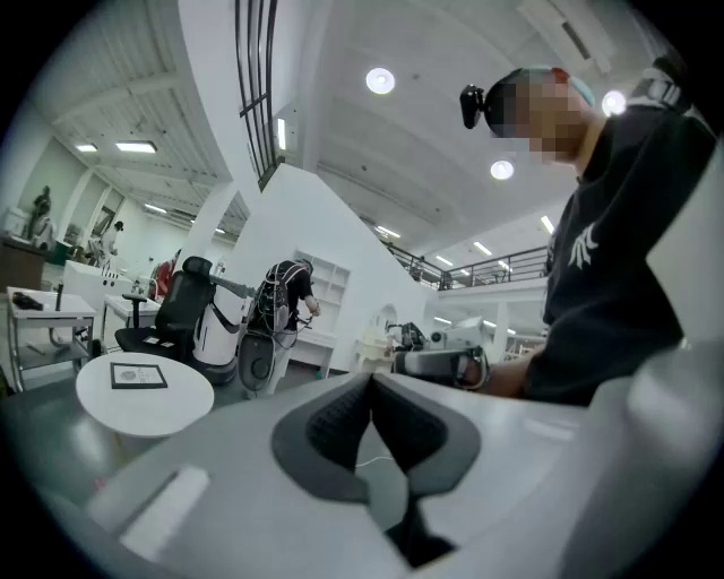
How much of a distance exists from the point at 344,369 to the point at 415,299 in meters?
2.116

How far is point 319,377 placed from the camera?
2.588 m

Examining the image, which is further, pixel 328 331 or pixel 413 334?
pixel 328 331

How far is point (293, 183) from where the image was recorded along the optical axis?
9.533 feet

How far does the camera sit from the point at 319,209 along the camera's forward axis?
305.4cm

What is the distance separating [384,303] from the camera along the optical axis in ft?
11.057

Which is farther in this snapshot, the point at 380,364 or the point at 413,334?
the point at 380,364

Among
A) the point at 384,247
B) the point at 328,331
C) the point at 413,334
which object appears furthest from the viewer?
the point at 384,247

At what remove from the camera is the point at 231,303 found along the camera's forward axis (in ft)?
4.762

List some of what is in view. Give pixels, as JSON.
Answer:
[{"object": "table", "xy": [147, 409]}]

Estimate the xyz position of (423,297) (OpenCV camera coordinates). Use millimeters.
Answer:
(1379, 198, 3819)

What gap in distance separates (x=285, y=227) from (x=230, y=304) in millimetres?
1821

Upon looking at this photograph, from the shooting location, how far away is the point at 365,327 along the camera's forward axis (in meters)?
3.145

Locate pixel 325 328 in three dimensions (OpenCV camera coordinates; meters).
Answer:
(-0.656, 0.664, 2.811)

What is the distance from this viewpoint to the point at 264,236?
8.604 ft

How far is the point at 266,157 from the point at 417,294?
13.928 feet

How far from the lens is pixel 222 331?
1.368 m

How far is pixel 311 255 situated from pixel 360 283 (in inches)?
40.42
